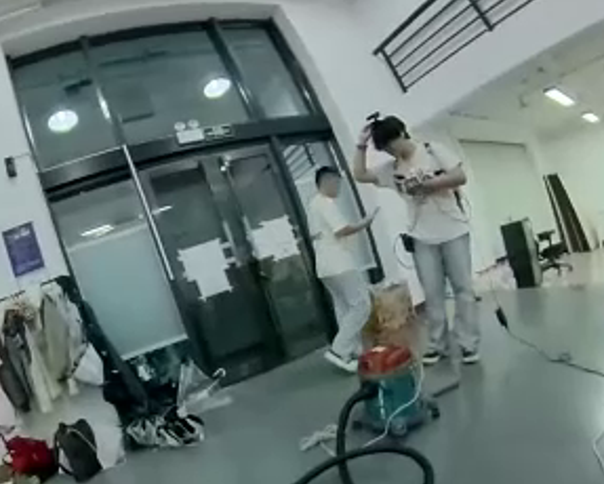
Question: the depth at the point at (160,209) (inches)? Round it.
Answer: 123 inches.

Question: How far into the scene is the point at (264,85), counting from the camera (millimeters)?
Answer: 4375 millimeters.

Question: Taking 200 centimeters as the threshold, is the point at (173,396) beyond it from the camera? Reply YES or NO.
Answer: YES.

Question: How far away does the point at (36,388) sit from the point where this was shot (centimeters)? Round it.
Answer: 153 centimeters.

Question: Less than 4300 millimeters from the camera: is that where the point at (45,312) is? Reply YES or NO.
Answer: YES.

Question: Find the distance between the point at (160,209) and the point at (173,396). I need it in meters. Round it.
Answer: 1.92 meters.

